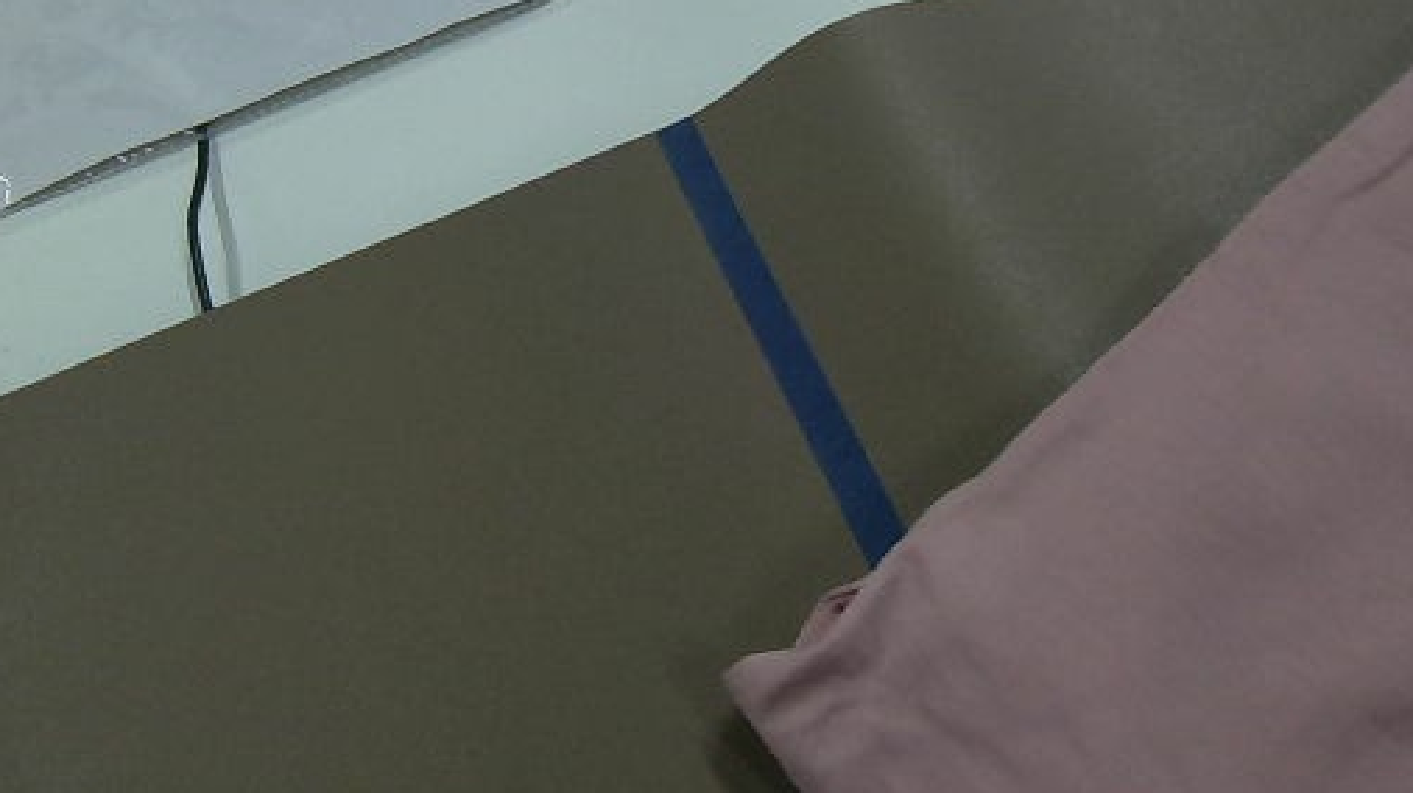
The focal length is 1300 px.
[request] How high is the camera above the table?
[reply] 25.5 cm
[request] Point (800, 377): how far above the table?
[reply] 0.0 cm
